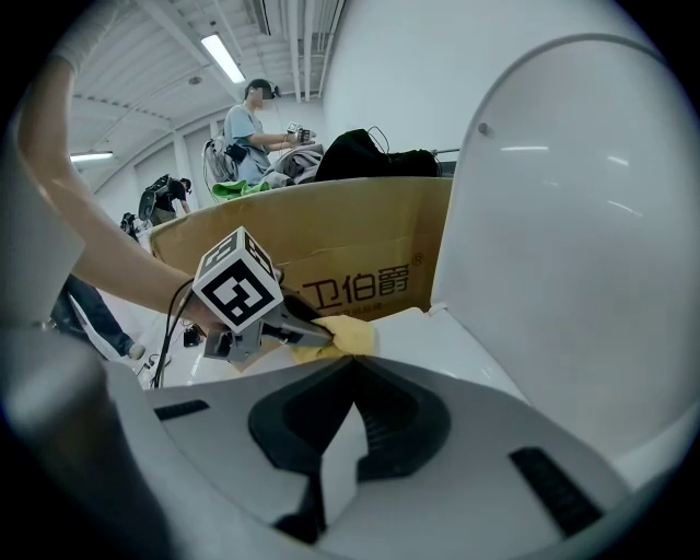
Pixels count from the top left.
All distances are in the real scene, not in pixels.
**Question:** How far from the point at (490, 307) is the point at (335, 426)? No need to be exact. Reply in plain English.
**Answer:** A string stretched from the point at (335, 426) to the point at (490, 307) would measure 23 cm.

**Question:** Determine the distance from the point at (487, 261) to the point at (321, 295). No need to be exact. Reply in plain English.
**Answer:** The distance separating the point at (487, 261) and the point at (321, 295) is roughly 32 cm.

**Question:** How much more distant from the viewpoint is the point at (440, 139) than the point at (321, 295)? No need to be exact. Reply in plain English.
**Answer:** The point at (440, 139) sits deeper in the scene than the point at (321, 295), by 7 cm.

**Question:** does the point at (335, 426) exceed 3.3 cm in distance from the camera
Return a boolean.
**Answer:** true

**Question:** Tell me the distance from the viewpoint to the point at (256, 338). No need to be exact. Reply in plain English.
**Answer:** The distance from the camera to the point at (256, 338) is 17 cm.

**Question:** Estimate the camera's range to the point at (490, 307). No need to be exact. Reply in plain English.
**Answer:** Measured from the camera, the point at (490, 307) is 18 cm away.

